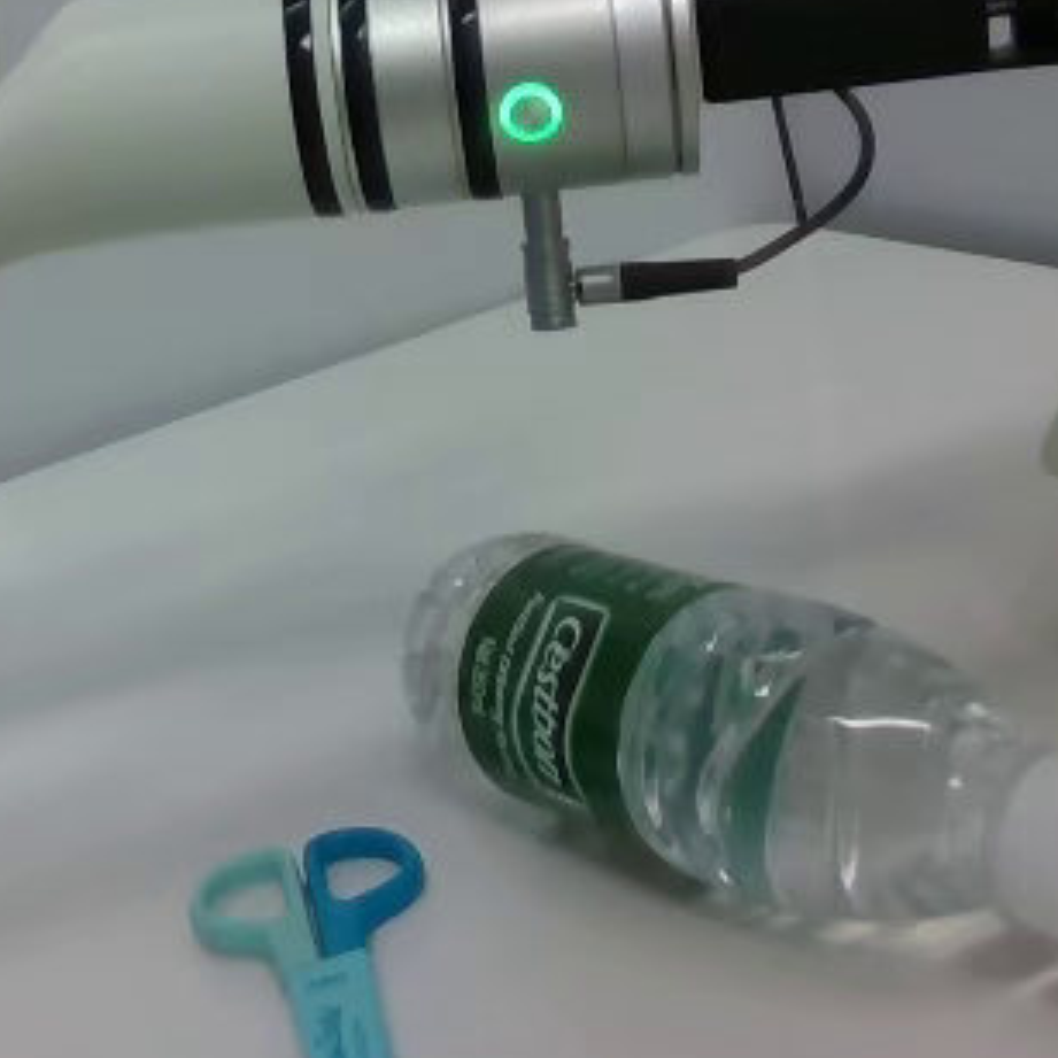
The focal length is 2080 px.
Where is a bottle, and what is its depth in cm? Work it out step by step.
Location: (801, 756)
Edges: (734, 892), (857, 615)
Size in pixels = sqrt((857 - 734)^2 + (892 - 615)^2) = 303 px
Actual size: about 5.9 cm
Distance from the camera = focal length * actual size / size in pixels = 2080 * 5.9 / 303 = 40.5 cm
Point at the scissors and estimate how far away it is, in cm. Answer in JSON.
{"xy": [318, 942], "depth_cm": 45.2}
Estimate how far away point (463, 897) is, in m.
0.461
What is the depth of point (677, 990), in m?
0.407
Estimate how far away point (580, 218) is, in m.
0.959
